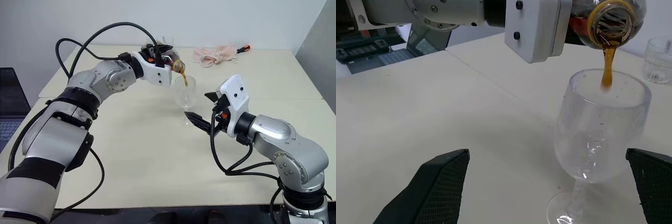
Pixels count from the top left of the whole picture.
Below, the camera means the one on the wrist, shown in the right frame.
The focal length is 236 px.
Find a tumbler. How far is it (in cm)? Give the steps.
Pixel: (663, 59)
Edges: (656, 83), (671, 38)
Size in pixels = √((671 − 656)² + (83 − 38)²) = 47 px
Actual size ≈ 11.2 cm
Depth = focal length × actual size / size in pixels = 236 × 11.2 / 47 = 56.2 cm
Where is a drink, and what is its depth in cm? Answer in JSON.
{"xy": [608, 62], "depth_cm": 17.5}
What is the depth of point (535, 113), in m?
0.46
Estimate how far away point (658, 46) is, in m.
0.55
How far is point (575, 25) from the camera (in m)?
0.16
